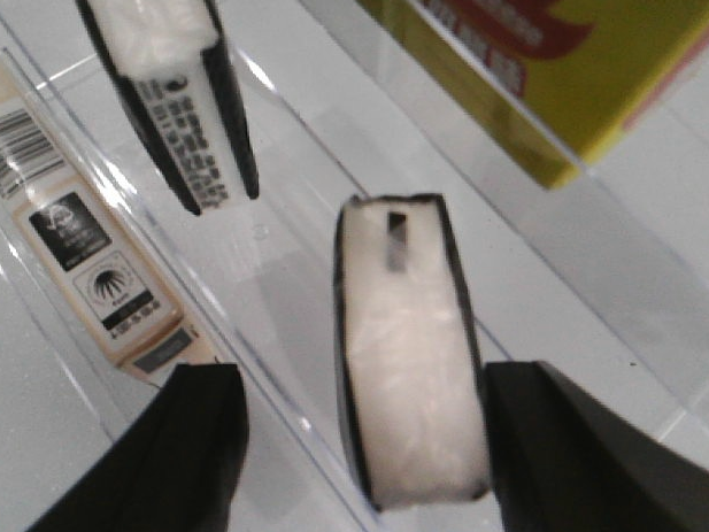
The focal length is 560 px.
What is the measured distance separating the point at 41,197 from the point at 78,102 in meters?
0.130

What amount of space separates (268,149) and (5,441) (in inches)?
6.68

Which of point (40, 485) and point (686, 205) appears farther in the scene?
point (686, 205)

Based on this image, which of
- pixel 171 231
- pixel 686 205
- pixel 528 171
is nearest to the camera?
pixel 528 171

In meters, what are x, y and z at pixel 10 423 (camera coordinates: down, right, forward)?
(0.064, -0.139, 0.231)

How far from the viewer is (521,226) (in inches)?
11.10

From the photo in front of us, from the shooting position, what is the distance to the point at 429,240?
0.354 feet

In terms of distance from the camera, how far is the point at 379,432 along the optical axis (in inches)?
3.80

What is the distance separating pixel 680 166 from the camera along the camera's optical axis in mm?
303

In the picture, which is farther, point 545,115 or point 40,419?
point 40,419

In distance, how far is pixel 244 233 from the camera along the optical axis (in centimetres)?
26.5

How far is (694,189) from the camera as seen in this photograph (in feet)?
0.982

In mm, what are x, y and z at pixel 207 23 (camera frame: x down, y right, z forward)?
(-54, -32, 124)

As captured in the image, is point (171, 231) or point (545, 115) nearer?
point (545, 115)

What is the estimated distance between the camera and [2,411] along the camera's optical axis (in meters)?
0.233

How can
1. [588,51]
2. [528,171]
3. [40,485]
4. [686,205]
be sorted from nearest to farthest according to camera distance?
[588,51] → [528,171] → [40,485] → [686,205]

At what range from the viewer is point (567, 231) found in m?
0.284

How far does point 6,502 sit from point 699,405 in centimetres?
29.6

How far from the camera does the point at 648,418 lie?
0.257 meters

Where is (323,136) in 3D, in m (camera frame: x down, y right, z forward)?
(-0.067, -0.016, 0.290)

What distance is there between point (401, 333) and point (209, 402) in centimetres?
3.6

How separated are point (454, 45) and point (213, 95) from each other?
5.7 centimetres

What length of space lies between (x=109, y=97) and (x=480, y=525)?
0.261m
